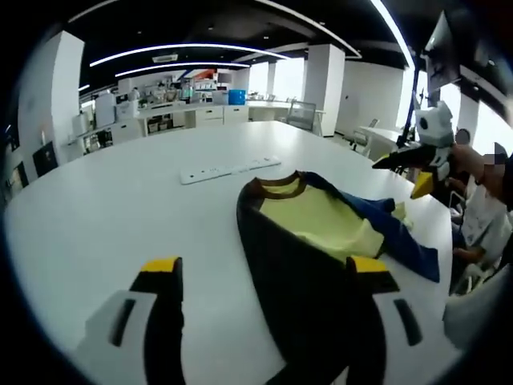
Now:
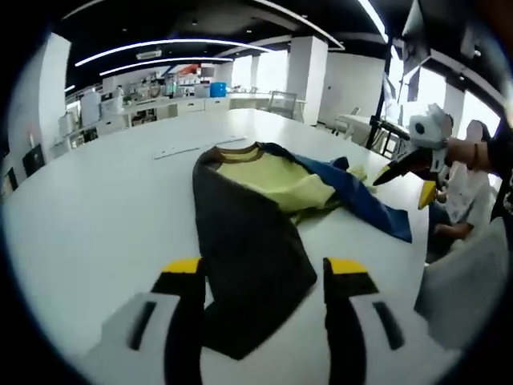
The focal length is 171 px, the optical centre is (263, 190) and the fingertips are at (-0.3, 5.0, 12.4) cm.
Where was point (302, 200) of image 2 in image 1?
[357, 253]
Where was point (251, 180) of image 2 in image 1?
[301, 225]
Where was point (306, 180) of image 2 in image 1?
[362, 229]
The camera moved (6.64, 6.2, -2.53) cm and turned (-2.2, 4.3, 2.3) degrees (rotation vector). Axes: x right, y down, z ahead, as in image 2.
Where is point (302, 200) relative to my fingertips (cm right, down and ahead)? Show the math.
Match in image 1: (357, 253)
Lens distortion: too large to triangulate
Depth ≈ 23.5 cm
Right of the camera = (x - centre x) · depth / focal length = (302 - 263) · 23.5 / 171 = 5.4 cm
Down from the camera = (y - centre y) · depth / focal length = (200 - 190) · 23.5 / 171 = 1.4 cm
From the fingertips = (right, down, depth) - fingertips = (5.4, 1.4, 23.5) - (-0.3, 5.0, 12.4) = (5.7, -3.6, 11.1) cm
Between the fingers? no
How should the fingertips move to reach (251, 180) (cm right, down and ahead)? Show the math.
Match in image 1: (301, 225)
Lens distortion: small
Corrected for the turn = (301, 225) rotated by (2.2, -4.3, -2.3) degrees = (289, 217)
Parallax in x = 289 - 251 = 38 px
Pixels from centre = 289 - 263 = 26 px
Depth = (focal length · move right - pixels from centre · move ahead) / parallax = (171 · 6.64 - 26 · (-2.53)) / 38 = (1135.44 - (-65.78)) / 38 = 1201.22 / 38 = 31.6 cm
Right of the camera = (x - centre x) · depth / focal length = (251 - 263) · 31.6 / 171 = -2.2 cm
Down from the camera = (y - centre y) · depth / focal length = (180 - 190) · 31.6 / 171 = -1.8 cm
From the fingertips = (right, down, depth) - fingertips = (-2.2, -1.8, 31.6) - (-0.3, 5.0, 12.4) = (-1.9, -6.8, 19.2) cm
Between the fingers? no
